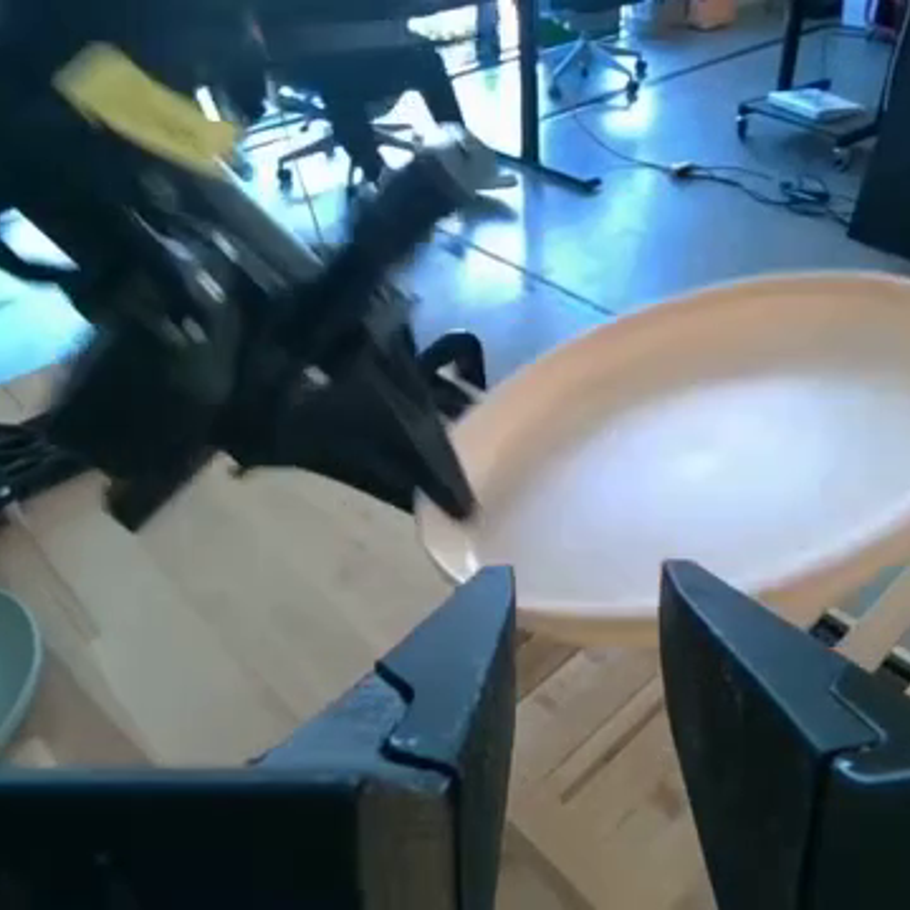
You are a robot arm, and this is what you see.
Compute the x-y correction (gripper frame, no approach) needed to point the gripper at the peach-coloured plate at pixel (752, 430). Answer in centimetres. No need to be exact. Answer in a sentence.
To line the gripper up with the peach-coloured plate at pixel (752, 430) in its own frame, it should move 7 centimetres right and 4 centimetres down.
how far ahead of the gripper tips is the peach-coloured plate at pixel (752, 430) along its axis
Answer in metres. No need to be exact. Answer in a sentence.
The approach depth from the fingertips to the peach-coloured plate at pixel (752, 430) is about 0.17 metres.
